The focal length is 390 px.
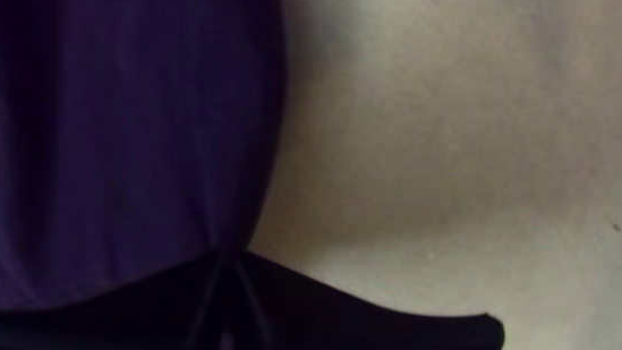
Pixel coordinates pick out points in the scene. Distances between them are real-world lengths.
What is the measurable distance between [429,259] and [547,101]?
53 mm

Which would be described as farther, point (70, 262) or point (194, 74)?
point (70, 262)

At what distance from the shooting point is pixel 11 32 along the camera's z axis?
10.1 centimetres

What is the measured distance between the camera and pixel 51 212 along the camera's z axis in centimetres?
12.2

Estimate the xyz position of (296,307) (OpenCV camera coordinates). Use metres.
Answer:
(-0.002, 0.020, 0.057)

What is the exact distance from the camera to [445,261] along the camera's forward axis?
0.104 metres

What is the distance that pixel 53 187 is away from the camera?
4.66 inches

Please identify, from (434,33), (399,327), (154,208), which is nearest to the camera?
(399,327)

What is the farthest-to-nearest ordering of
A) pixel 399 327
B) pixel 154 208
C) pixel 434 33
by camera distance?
pixel 154 208
pixel 434 33
pixel 399 327

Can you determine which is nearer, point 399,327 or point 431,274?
point 399,327

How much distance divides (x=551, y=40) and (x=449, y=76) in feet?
0.100

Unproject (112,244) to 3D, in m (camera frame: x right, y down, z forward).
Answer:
(-0.066, 0.024, 0.118)

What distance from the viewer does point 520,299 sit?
0.102 m

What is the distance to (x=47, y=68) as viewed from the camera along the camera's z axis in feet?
0.348

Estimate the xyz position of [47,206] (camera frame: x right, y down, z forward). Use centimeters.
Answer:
(-9.8, 1.3, 12.1)

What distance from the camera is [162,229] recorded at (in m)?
0.110

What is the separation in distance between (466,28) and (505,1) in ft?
0.044

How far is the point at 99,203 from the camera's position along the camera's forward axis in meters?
0.114

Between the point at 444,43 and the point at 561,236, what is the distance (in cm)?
6.3

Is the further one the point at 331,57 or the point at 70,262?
the point at 70,262

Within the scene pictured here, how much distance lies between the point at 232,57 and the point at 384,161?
0.152 feet

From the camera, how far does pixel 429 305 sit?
0.359ft

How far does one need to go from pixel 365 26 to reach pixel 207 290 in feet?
0.228
